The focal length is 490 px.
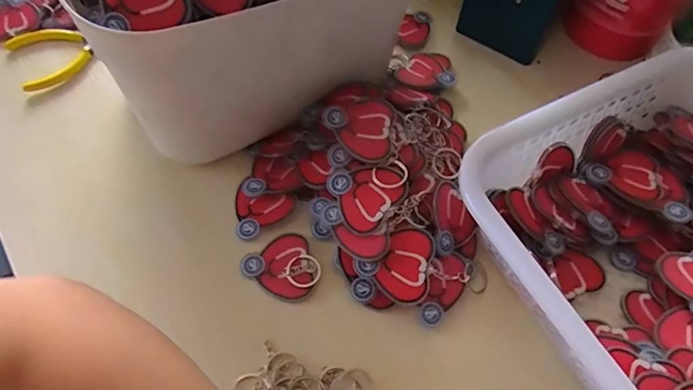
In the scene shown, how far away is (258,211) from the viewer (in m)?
0.378

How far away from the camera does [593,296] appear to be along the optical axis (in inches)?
13.98

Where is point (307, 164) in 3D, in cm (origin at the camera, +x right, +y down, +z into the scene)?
(-3.1, -2.4, 38.9)

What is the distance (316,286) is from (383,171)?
0.096 metres

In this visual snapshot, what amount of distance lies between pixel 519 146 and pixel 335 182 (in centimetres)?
13.2

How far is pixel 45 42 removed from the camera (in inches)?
18.61

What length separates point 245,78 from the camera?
32.4 cm

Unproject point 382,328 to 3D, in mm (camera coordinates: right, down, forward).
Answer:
(25, 94, 343)

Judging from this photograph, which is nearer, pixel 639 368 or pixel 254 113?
pixel 639 368

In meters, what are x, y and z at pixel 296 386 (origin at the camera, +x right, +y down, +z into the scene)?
(-0.032, 0.124, 0.316)

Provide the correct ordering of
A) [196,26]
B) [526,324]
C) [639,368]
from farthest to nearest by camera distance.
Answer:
[526,324] > [639,368] > [196,26]

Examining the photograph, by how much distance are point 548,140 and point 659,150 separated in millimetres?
103

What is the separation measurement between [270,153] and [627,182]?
0.278 metres

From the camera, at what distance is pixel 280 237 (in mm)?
370

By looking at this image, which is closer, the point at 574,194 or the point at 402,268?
the point at 402,268

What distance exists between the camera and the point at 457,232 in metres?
0.358

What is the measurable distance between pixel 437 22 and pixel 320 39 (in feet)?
0.722

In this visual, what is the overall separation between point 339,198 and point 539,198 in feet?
0.493

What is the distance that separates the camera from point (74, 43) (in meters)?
0.468

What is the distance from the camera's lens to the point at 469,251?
370mm

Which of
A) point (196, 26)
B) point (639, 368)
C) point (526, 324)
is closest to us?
point (196, 26)

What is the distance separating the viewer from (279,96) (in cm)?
35.9
